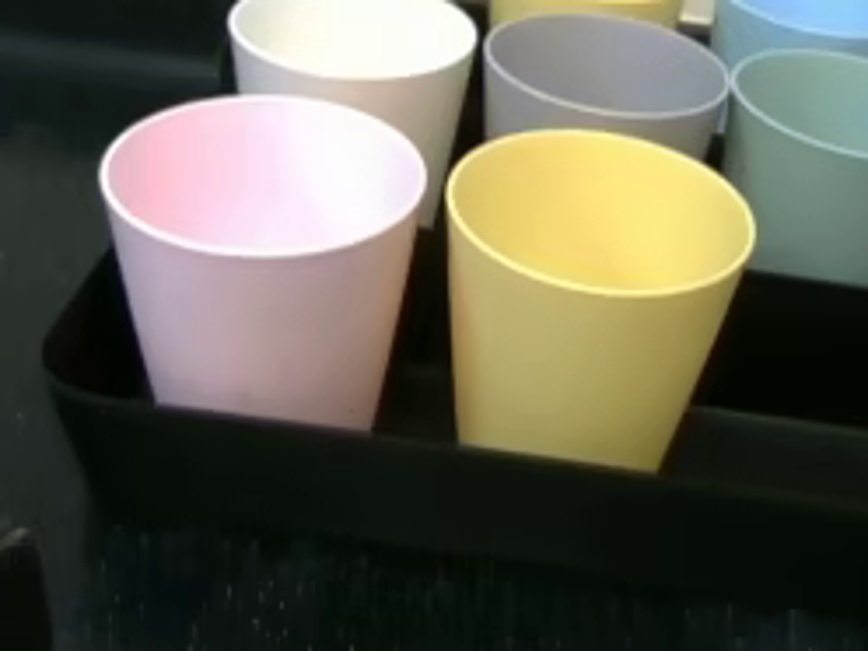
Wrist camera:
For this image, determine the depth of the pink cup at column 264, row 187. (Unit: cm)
31.0
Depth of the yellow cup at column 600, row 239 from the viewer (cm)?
31.7
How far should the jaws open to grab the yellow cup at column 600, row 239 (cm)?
6.4
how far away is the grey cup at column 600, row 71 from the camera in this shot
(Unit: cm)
38.8
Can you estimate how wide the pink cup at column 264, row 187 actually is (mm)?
66
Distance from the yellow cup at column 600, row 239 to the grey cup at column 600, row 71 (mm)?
92
